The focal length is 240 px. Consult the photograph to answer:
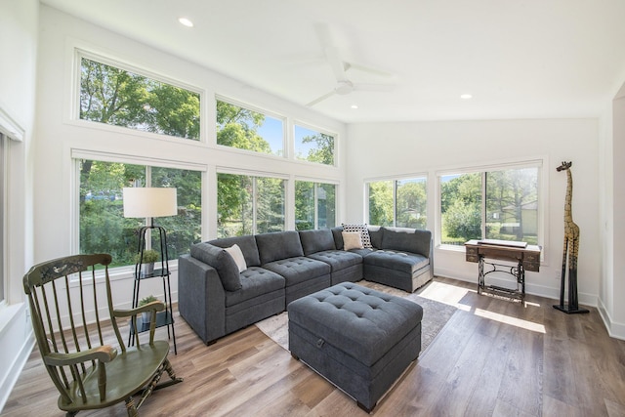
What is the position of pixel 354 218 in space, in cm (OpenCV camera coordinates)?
(102, 24, 588)

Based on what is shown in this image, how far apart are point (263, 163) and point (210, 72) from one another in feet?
5.16

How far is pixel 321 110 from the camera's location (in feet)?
16.1

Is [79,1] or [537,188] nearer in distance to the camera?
[79,1]

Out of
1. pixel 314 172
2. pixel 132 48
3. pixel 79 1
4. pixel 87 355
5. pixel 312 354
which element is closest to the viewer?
pixel 87 355

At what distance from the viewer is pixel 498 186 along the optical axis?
393 centimetres

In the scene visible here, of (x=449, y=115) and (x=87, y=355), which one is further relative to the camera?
(x=449, y=115)

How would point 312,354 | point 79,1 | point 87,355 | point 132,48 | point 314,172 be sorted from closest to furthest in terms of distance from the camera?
point 87,355 < point 312,354 < point 79,1 < point 132,48 < point 314,172

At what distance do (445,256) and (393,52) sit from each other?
11.9ft

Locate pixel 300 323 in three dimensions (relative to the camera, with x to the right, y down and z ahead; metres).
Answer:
(-0.10, 0.98, 2.04)

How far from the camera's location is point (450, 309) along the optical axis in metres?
3.09

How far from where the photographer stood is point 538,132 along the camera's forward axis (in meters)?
3.49

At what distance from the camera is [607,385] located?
180 cm

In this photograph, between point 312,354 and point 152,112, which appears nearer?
point 312,354

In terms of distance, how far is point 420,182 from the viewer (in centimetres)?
484

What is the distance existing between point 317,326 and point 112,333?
2263mm

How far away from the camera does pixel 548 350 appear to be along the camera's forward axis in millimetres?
2227

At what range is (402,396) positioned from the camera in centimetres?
173

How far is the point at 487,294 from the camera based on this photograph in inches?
140

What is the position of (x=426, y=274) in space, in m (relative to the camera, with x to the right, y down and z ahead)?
(1.92, 1.12, 4.04)

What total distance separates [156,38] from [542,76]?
4191 mm

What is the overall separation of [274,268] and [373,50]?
9.22 feet

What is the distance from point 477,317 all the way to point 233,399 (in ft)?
9.12
